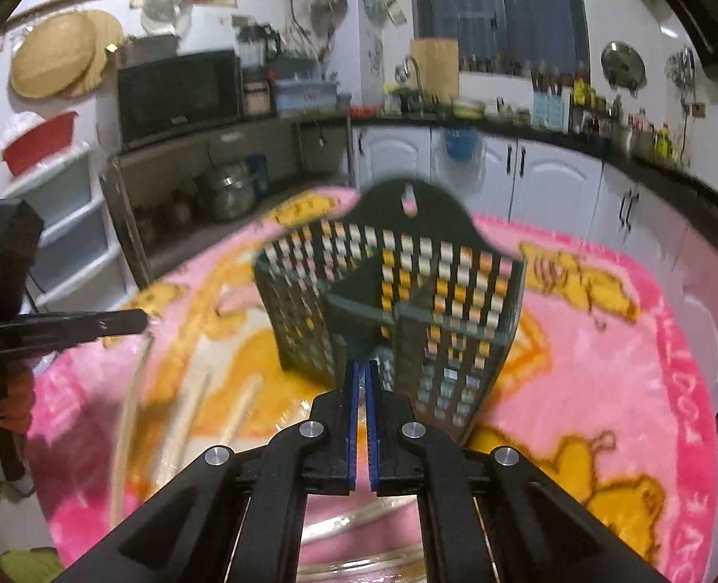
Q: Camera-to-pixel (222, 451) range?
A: 6.5 centimeters.
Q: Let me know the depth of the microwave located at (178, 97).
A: 62.5 centimeters.
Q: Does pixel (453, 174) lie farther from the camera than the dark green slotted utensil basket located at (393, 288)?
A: Yes.
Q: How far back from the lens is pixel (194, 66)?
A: 60.6 centimeters.
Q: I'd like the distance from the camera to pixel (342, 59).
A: 144.3 centimeters.
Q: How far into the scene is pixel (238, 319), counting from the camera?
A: 33.0 centimeters.
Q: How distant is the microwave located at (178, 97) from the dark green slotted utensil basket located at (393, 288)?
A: 88.7 centimeters.
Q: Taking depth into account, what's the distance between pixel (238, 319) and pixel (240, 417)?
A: 14.0 centimeters.
